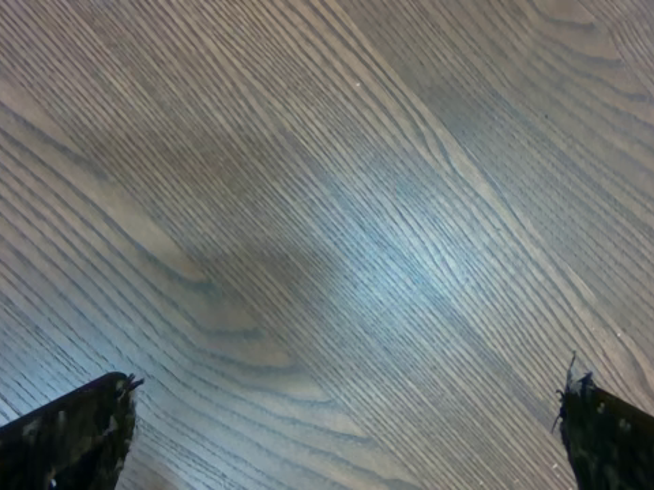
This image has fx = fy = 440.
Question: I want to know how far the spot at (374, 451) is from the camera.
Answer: approximately 0.264 meters

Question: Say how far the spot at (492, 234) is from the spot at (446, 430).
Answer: approximately 0.124 meters

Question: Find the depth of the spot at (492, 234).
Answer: approximately 0.268 meters

